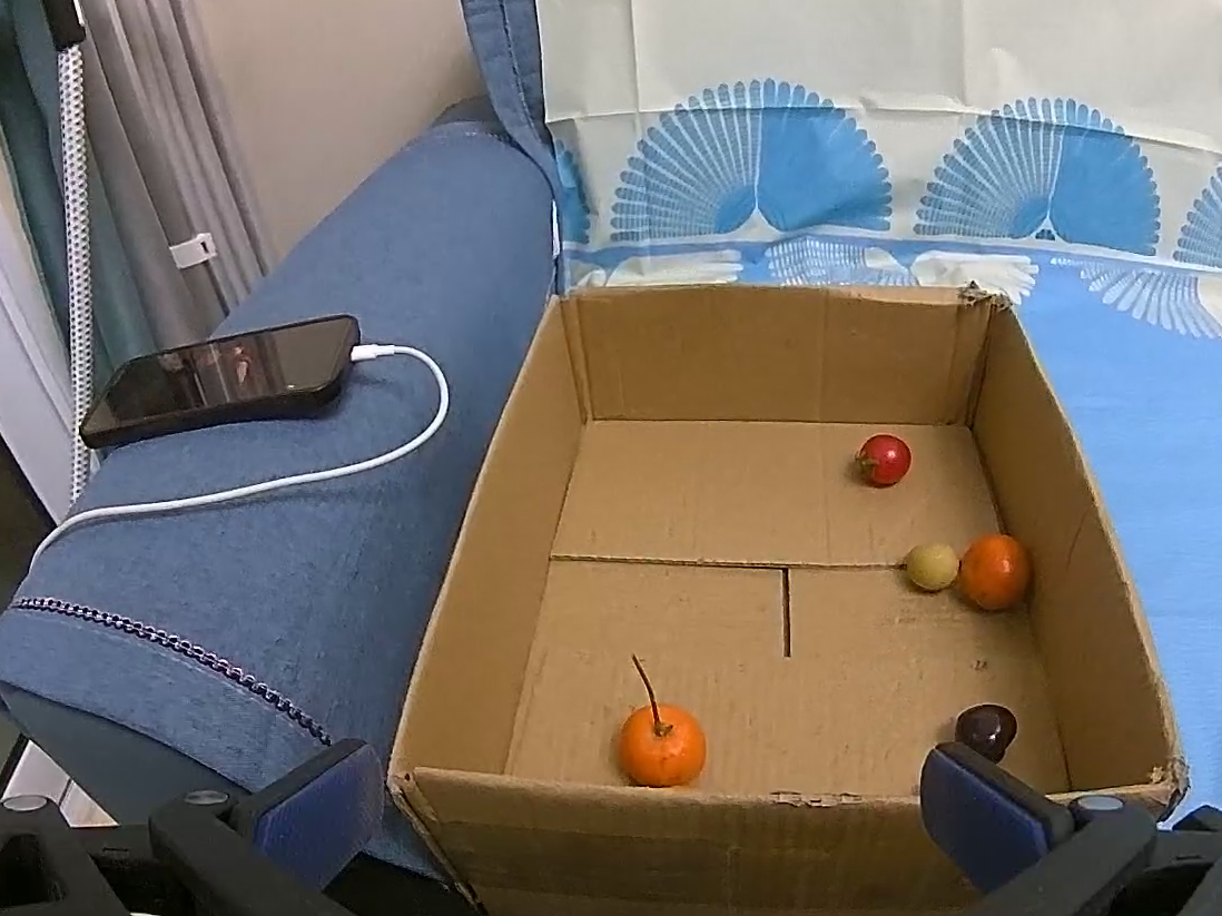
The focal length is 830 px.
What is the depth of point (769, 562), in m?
0.47
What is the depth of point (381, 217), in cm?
57.2
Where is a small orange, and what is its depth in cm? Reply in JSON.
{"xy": [998, 565], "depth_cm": 40.4}
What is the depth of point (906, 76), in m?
0.66
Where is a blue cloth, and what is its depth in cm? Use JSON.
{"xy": [312, 591], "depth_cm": 33.7}
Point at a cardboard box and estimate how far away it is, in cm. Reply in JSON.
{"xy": [670, 505], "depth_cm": 50.2}
